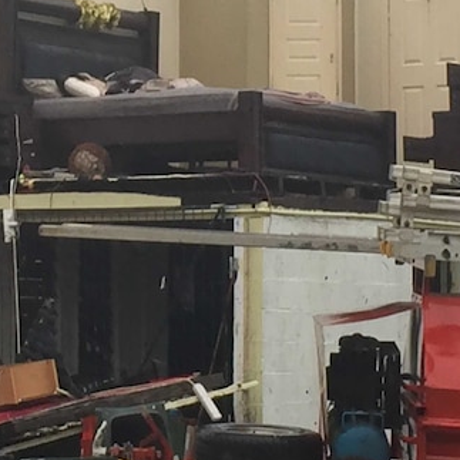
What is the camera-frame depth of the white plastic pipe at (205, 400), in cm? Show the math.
Opposite edges: (195, 382), (217, 421)
Real span parallel to the image plane ≈ 32.3 cm
Span in the image = sqrt((217 - 195)^2 + (421 - 382)^2) = 45 px
Focal length ≈ 1750 px
Depth = focal length * real span / span in the image = 1750 * 32.3 / 45 = 1256.1 cm
